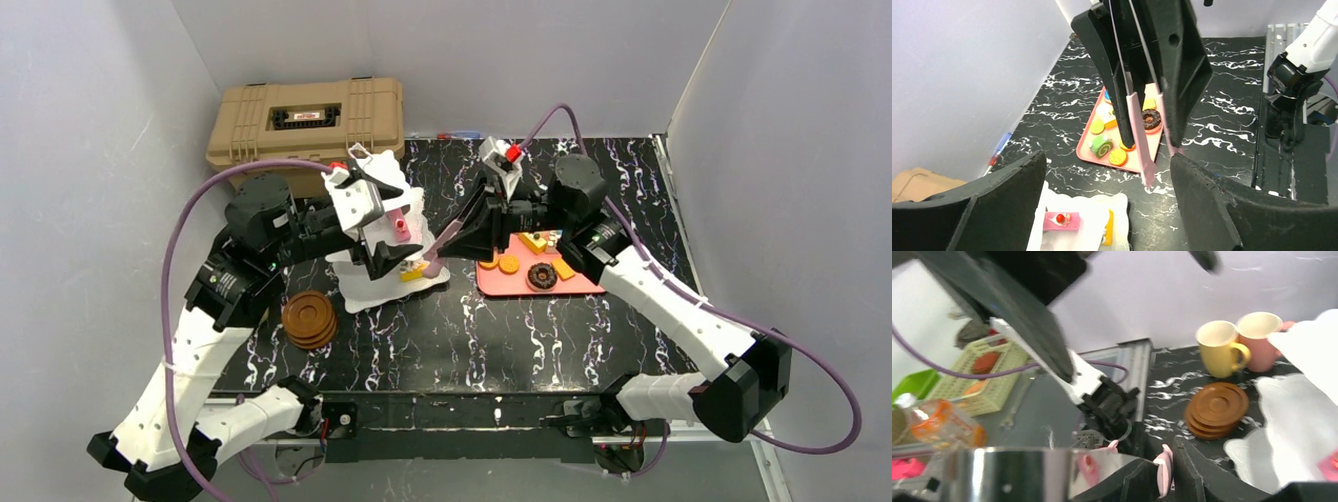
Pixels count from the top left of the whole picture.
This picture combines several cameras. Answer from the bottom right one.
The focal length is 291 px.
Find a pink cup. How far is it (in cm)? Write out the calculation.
Pixel: (1261, 328)
Opposite edges: (1246, 365), (1270, 313)
Apparent size = √((1270 - 1246)² + (365 - 313)²) = 57 px
Real size ≈ 11.1 cm
Depth = focal length × real size / apparent size = 291 × 11.1 / 57 = 56.7 cm
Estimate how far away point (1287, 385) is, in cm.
40.1
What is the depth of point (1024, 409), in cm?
78.1
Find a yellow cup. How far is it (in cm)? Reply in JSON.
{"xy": [1220, 346], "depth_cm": 56.0}
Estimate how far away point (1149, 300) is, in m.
0.710
